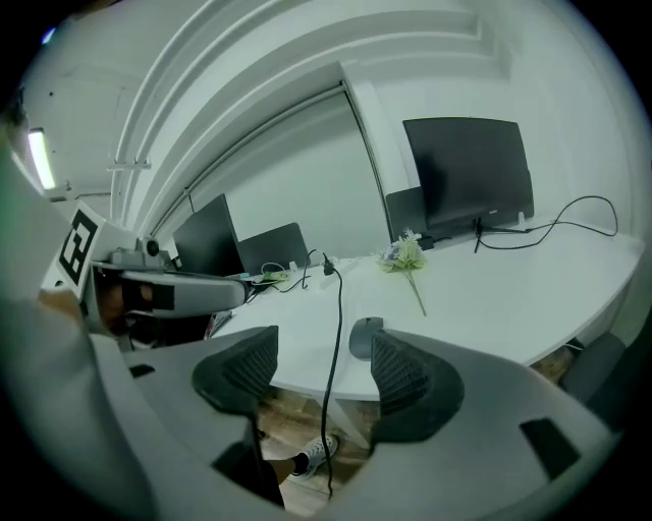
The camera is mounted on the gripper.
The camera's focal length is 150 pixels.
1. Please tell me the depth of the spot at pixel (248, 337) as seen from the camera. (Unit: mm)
66 mm
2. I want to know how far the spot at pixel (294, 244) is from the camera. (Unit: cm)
77 cm
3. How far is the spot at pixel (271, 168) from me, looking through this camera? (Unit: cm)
94 cm
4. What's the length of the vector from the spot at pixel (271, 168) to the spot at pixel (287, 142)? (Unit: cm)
20 cm
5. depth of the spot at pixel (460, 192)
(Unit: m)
0.40 m
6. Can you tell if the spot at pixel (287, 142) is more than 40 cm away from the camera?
yes
